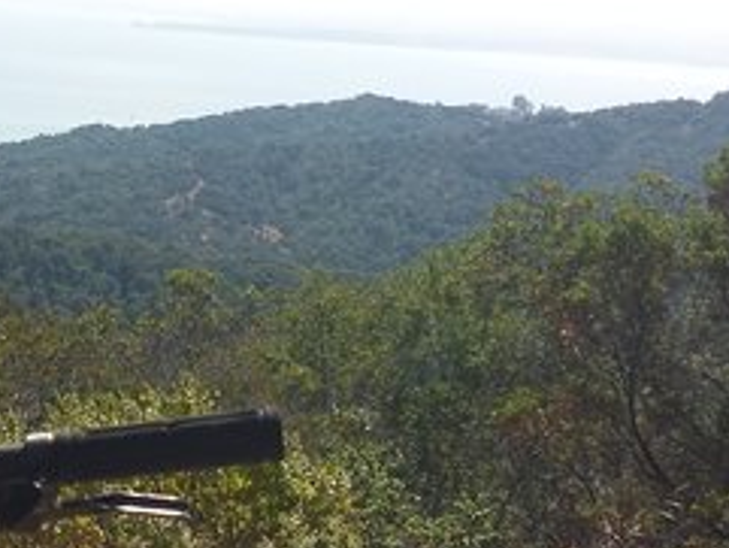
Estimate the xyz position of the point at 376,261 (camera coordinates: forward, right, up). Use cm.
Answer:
(5481, 31, 38)

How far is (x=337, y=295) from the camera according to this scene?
2165 cm

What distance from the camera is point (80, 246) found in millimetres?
46290

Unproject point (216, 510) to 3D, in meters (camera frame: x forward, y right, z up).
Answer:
(4.54, -0.41, -0.65)

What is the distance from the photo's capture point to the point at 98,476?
65.0 inches

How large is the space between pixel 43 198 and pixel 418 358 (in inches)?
1902

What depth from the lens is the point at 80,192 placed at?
216 feet

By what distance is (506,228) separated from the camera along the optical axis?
1562 centimetres

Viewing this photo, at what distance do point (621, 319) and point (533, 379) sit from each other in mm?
1385

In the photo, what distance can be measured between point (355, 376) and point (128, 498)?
58.9 feet

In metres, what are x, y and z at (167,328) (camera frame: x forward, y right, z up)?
(26.30, -3.14, -0.87)

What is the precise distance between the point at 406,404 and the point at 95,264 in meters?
28.1

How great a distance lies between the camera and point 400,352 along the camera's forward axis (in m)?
19.0

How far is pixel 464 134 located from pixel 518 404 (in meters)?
58.9

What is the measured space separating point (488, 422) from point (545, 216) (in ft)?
6.69

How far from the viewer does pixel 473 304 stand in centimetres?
1795

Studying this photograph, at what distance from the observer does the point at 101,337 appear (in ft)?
68.4

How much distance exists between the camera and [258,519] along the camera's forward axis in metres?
4.58
